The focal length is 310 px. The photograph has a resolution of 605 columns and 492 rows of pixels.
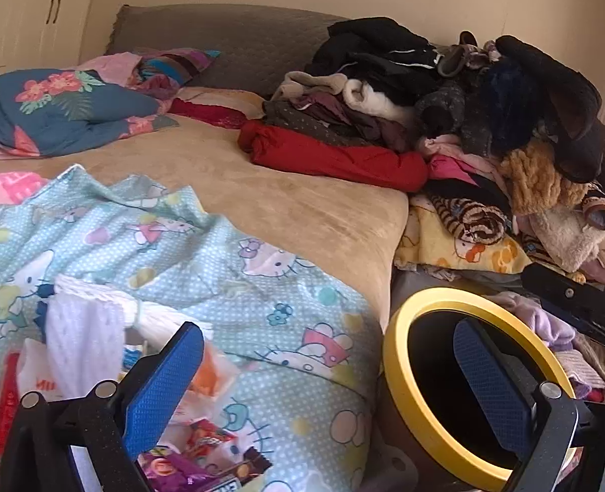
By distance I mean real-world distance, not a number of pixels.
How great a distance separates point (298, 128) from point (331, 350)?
25.62 inches

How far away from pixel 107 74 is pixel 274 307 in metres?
1.226

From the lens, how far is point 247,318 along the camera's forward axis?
0.301m

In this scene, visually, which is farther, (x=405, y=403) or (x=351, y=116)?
(x=351, y=116)

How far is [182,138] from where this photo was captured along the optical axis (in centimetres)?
85.7

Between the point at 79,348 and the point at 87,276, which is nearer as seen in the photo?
the point at 79,348

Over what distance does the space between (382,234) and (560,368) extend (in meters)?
0.399

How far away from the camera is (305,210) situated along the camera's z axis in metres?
0.587

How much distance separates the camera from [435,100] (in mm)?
733

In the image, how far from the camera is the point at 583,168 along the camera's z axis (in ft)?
1.729

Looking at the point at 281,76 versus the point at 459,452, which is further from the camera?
the point at 281,76

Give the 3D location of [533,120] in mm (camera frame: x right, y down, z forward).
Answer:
(644, -355, 638)

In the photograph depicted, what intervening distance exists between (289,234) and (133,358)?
12.77 inches

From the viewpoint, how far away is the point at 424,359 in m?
0.305

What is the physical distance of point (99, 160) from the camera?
1.980ft

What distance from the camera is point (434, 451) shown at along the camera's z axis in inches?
6.93

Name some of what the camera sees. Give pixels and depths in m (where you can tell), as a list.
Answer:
- red garment [335, 156]: 0.774 m
- floral quilt [49, 108]
- Hello Kitty blanket [275, 284]: 0.342 m

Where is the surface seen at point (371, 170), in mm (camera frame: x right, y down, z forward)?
(182, -200, 787)
